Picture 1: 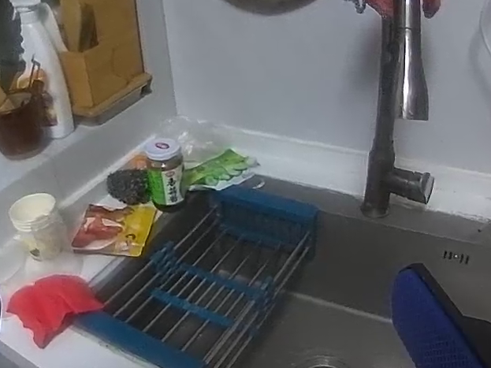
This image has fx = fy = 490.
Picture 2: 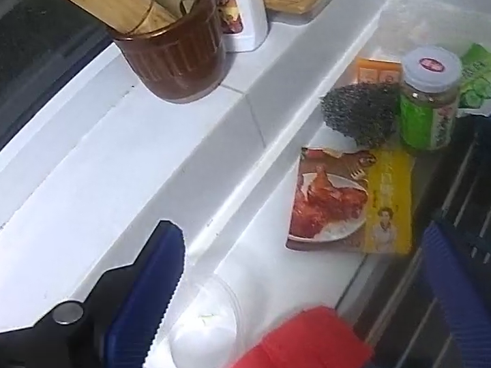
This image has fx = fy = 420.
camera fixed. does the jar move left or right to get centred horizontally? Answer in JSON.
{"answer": "left"}

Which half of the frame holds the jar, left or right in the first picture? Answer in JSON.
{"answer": "left"}

